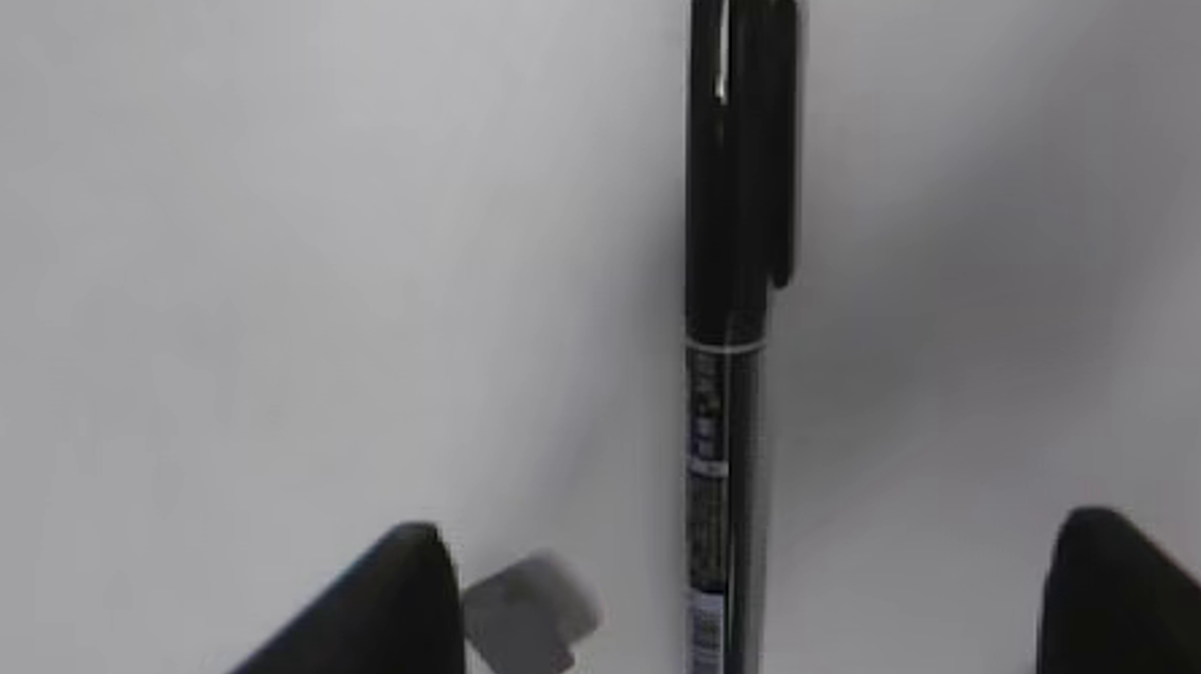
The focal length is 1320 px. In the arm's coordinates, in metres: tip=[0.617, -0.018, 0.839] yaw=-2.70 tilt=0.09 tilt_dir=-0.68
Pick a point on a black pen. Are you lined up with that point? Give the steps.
Black pen: pixel (740, 233)
Where the gripper would land: (767, 381)
Gap right in the picture ≈ -0.004 m
Gap up in the picture ≈ 0.022 m
Picture right, in the arm's axes = (cos(yaw), sin(yaw)) = (cos(-2.70), sin(-2.70)) = (-0.904, -0.427)
Picture up, in the arm's axes = (-sin(yaw), cos(yaw)) = (0.427, -0.904)
Move = gap right * picture right + gap up * picture up = -0.004 * (-0.904, -0.427) + 0.022 * (0.427, -0.904) = (0.013, -0.018) m
Target = tip + move = (0.617, -0.018) + (0.013, -0.018) = (0.630, -0.036) m
Length of the move = sqrt(0.013^2 + (-0.018)^2) = 0.022 m
Lined up (within 0.02 m)? 0.022 >= 0.02, so no
